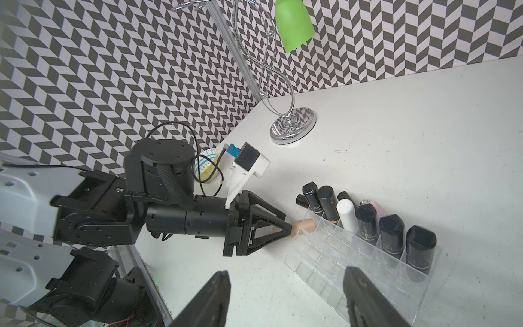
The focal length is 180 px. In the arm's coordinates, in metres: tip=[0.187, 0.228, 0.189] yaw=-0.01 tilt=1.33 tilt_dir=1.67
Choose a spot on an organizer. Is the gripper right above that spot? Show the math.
Organizer: pixel (322, 256)
Going straight down, the gripper lands: below the picture
Gap right in the picture ≈ -0.008 m
Gap up in the picture ≈ 0.090 m
Picture right, in the arm's axes = (cos(yaw), sin(yaw)) = (cos(-0.01), sin(-0.01)) = (1.000, -0.010)
Picture up, in the arm's axes = (-sin(yaw), cos(yaw)) = (0.010, 1.000)
Move = gap right * picture right + gap up * picture up = -0.008 * (1.000, -0.010) + 0.090 * (0.010, 1.000) = (-0.007, 0.090) m
Target = tip + move = (0.187, 0.228) + (-0.007, 0.090) = (0.180, 0.318) m
Distance to move = sqrt((-0.007)^2 + 0.090^2) = 0.090 m
Lined up (within 0.02 m)? 0.090 >= 0.02, so no
